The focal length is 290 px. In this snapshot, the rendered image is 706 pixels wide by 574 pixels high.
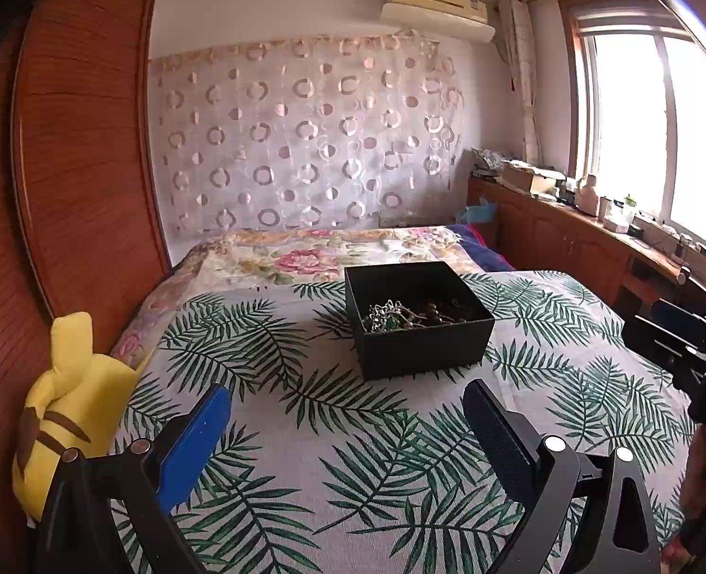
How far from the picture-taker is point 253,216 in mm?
2030

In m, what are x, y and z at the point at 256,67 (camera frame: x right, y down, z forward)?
(-0.654, -1.541, 1.514)

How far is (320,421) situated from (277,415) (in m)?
0.039

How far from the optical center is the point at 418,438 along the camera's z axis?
204mm

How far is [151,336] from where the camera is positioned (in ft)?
2.100

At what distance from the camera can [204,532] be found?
0.124 meters

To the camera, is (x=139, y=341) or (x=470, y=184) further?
(x=470, y=184)

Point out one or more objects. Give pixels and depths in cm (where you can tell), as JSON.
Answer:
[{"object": "black open box", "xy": [419, 319], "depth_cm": 31.3}, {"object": "wooden wardrobe", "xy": [79, 147]}, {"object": "yellow plush toy", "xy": [70, 406]}, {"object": "wooden counter", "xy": [584, 227], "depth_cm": 110.3}, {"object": "floral blanket", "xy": [329, 255], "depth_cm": 125.0}]

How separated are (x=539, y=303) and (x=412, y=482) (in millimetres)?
331

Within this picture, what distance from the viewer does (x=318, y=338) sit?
31.5cm

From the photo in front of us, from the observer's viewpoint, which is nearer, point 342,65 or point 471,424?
point 471,424

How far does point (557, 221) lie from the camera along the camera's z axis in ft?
4.266

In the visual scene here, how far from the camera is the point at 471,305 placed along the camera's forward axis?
0.288 m

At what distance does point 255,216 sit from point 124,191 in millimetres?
1252

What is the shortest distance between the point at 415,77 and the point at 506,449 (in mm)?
2315

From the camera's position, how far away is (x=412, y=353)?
9.84 inches

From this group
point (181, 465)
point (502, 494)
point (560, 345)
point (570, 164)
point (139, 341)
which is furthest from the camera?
point (570, 164)

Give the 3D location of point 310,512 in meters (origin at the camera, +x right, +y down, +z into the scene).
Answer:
(-0.028, 0.151, 0.150)
